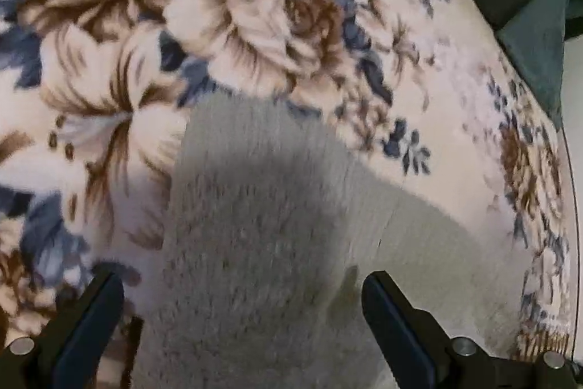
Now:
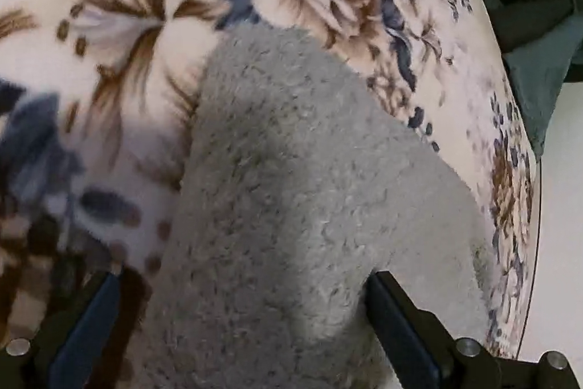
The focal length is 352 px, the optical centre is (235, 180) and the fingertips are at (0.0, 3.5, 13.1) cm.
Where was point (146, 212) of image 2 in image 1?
[144, 272]
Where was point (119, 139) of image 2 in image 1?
[112, 220]
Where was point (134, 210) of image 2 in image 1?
[134, 272]
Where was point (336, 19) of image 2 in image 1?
[294, 61]
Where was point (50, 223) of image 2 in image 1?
[70, 291]
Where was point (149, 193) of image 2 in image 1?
[144, 257]
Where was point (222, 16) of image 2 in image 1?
[182, 94]
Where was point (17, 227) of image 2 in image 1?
[46, 297]
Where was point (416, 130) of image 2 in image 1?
[400, 144]
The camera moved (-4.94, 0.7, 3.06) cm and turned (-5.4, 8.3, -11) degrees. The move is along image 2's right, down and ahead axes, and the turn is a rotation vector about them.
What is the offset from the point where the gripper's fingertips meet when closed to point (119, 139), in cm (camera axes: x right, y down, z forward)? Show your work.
Same point in image 1: (112, 220)
Lens distortion: small
Without the rotation = (112, 220) rotated by (5.4, -8.3, 11) degrees = (49, 158)
Disparity in x = 49 - 119 = -70 px
Pixels from centre = 49 - 235 = -186 px
Depth = (focal length · move right - pixels from centre · move ahead) / disparity = (352 · (-4.94) - (-186) · 3.06) / (-70) = (-1738.88 - (-569.16)) / (-70) = -1169.72 / (-70) = 16.7 cm
Right of the camera ≈ -5.7 cm
Down from the camera ≈ -2.1 cm
From the fingertips = (right, down, depth) - fingertips = (-5.7, -2.1, 16.7) - (0.0, 3.5, 13.1) = (-5.7, -5.6, 3.6) cm
If I closed now, would that point be between the fingertips? no
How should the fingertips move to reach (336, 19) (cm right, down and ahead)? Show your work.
Same point in image 1: (294, 61)
Lens distortion: too large to triangulate
Depth by eye ≈ 25.1 cm
Right of the camera ≈ 8.1 cm
Down from the camera ≈ -12.9 cm
From the fingertips = (right, down, depth) - fingertips = (8.1, -12.9, 25.1) - (0.0, 3.5, 13.1) = (8.1, -16.4, 12.0) cm
If I closed now, would that point be between the fingertips? no
